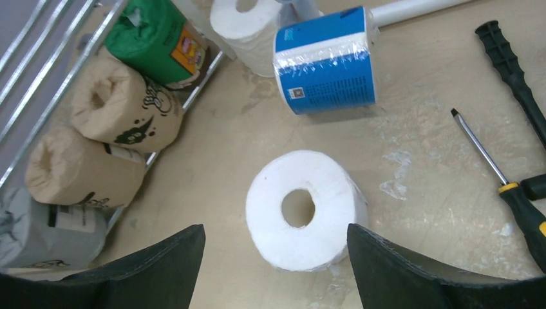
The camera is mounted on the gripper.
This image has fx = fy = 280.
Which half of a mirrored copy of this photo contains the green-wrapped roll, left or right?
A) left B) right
B
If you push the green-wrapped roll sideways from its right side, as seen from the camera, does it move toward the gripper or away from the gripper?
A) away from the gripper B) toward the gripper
A
